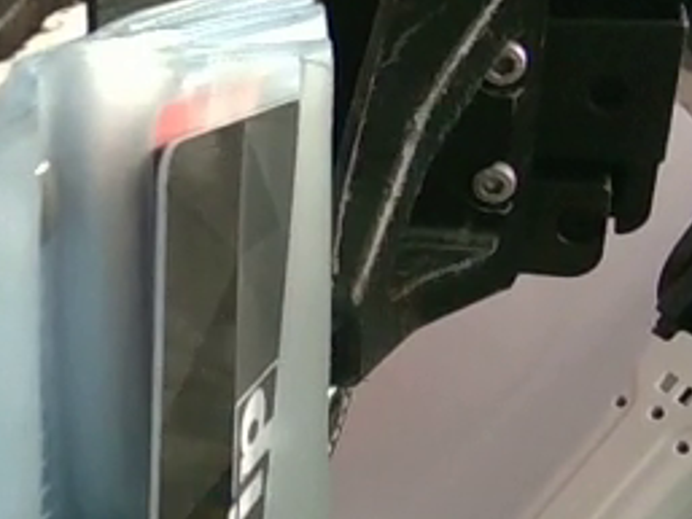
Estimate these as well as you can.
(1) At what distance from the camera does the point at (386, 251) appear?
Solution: The point at (386, 251) sits 13.7 centimetres from the camera.
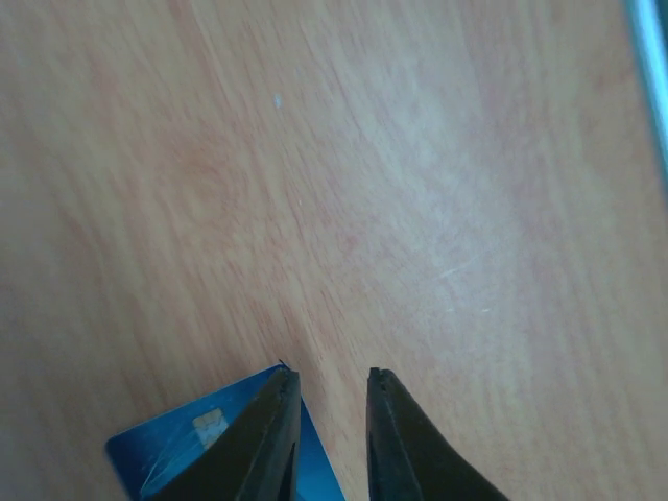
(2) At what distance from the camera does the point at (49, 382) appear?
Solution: The point at (49, 382) sits 10.6 centimetres from the camera.
